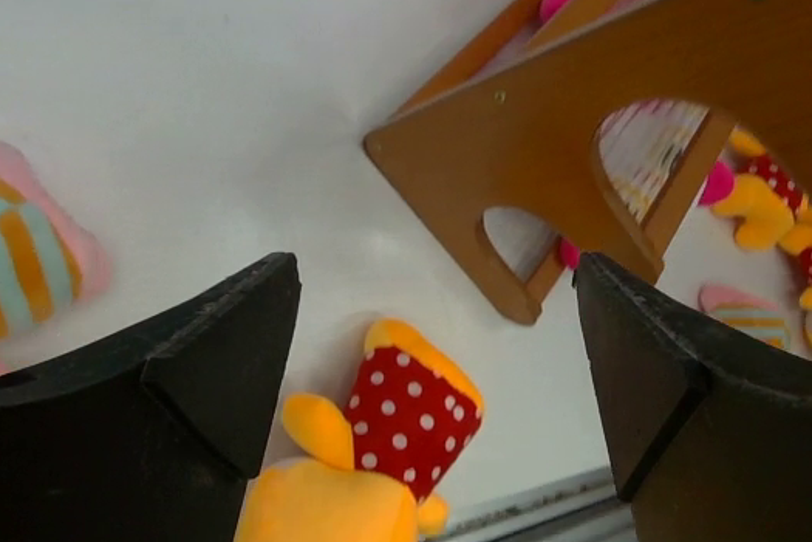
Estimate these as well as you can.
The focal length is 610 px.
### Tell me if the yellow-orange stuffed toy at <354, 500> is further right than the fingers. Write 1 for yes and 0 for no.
0

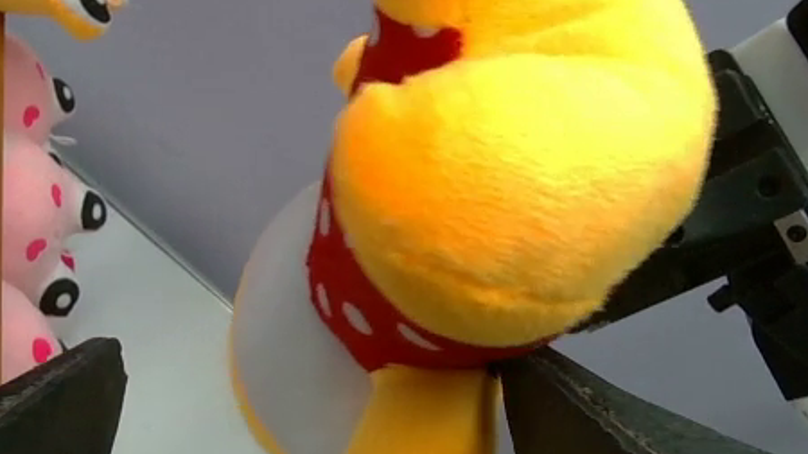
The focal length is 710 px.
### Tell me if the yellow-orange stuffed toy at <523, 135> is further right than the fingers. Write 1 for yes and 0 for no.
1

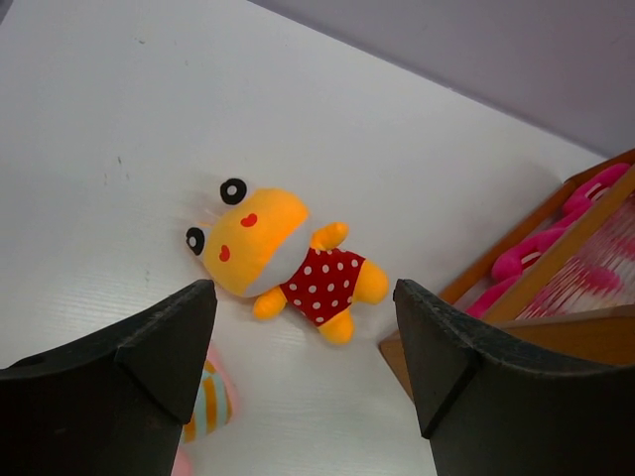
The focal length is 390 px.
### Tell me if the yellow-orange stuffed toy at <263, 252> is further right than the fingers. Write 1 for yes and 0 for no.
0

